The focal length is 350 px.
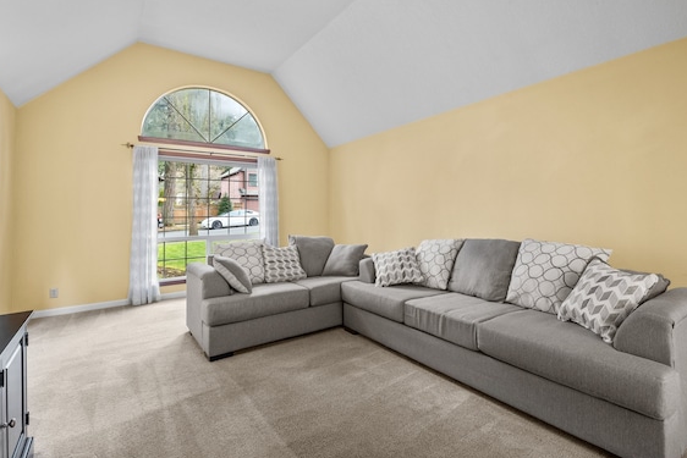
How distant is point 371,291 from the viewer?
3108 millimetres

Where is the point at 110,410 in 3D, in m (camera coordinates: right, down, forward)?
(-1.36, 1.07, 2.15)

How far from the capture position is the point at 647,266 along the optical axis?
259 cm

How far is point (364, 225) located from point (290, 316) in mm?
2609

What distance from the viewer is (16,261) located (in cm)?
409

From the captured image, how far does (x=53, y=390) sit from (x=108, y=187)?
9.30 ft

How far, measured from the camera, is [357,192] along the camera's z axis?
18.5 ft

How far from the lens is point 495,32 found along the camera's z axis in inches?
121

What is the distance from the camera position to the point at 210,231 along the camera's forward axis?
541 centimetres

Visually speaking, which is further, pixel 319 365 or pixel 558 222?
pixel 558 222

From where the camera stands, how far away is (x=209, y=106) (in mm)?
5308

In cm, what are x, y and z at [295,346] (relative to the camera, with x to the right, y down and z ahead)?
(-41, 101, 307)

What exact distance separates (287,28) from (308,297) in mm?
3227

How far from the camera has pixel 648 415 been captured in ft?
4.64

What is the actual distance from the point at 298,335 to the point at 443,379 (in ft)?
4.55

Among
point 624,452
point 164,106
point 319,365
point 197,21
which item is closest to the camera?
point 624,452

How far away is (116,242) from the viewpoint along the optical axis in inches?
181

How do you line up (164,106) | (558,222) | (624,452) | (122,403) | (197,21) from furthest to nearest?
1. (164,106)
2. (197,21)
3. (558,222)
4. (122,403)
5. (624,452)

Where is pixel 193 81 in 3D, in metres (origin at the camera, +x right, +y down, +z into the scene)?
(-2.11, -2.10, 5.11)

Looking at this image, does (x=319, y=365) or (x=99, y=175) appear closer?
(x=319, y=365)

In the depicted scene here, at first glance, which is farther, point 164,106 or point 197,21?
point 164,106

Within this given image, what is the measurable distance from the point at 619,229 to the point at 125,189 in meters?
5.37

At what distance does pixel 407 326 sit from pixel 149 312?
321cm
